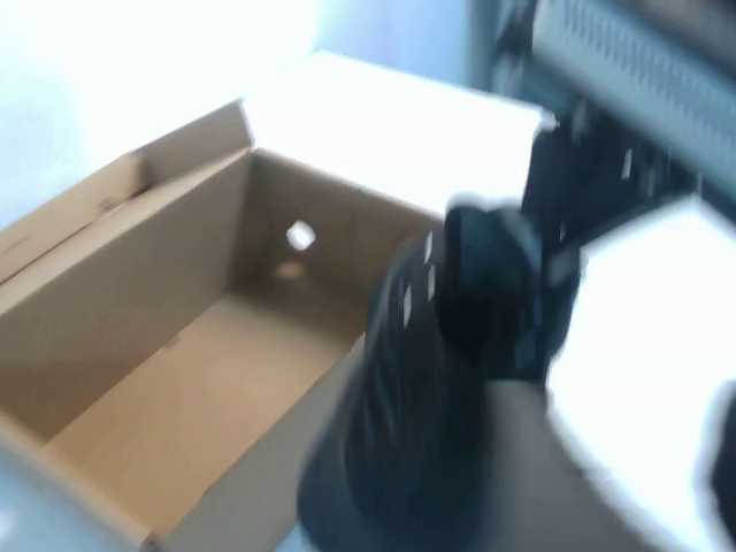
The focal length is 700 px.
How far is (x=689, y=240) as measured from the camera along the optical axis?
2.260ft

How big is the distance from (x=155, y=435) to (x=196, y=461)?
0.044m

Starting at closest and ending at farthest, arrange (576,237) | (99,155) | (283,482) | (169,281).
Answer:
(576,237) → (283,482) → (169,281) → (99,155)

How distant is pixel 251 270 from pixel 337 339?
12.5 cm

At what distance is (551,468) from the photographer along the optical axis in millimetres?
80

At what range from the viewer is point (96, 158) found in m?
0.761

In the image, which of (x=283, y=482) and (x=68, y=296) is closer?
(x=283, y=482)

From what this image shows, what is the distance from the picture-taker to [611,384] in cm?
56.7

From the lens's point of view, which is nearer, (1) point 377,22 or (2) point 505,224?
(2) point 505,224

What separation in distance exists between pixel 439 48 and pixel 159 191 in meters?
0.812

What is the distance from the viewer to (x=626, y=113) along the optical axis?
24.2cm

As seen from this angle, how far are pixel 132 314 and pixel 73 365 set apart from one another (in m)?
0.060

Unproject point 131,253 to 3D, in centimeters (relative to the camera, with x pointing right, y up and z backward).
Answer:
(-18.1, 3.0, -54.7)

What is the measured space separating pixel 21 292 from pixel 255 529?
9.57 inches

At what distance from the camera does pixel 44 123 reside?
2.268 ft

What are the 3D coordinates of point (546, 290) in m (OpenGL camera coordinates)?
(0.075, 0.000, -0.285)

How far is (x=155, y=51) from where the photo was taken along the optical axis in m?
0.772

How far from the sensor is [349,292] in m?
0.655

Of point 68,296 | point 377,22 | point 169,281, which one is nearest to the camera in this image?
point 68,296

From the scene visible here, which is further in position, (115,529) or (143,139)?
(143,139)

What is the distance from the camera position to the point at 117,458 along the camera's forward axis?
0.538 metres

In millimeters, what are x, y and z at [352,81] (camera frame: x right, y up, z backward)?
(-16, 290, -964)

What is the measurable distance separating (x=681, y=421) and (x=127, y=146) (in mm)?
626
